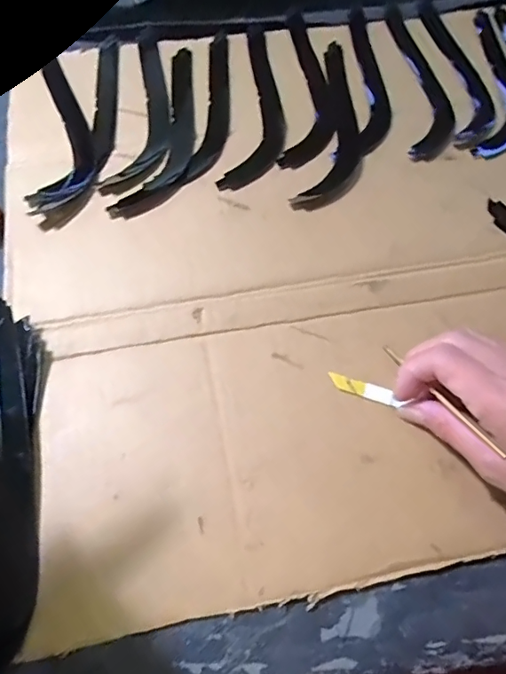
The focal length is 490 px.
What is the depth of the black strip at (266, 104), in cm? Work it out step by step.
Opposite edges: (258, 27), (224, 191)
Actual span ≈ 14.5 cm
Span in pixels = √((258 − 224)² + (191 − 27)²) = 167 px
Depth = focal length × actual span / span in pixels = 490 × 14.5 / 167 = 42.5 cm
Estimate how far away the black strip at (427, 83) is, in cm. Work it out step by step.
Opposite edges: (398, 9), (425, 161)
Actual span ≈ 14.1 cm
Span in pixels = √((425 − 398)² + (161 − 9)²) = 154 px
Depth = focal length × actual span / span in pixels = 490 × 14.1 / 154 = 44.9 cm
